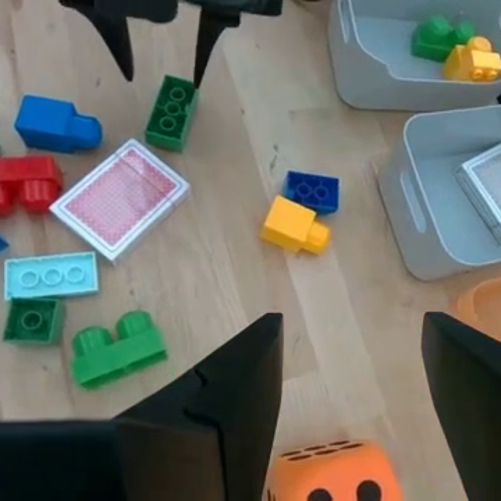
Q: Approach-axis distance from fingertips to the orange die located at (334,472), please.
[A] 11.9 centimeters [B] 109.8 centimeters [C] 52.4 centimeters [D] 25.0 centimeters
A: [A]
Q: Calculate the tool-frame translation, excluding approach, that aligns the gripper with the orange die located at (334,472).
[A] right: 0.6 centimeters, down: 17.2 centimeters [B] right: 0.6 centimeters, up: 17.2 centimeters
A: [A]
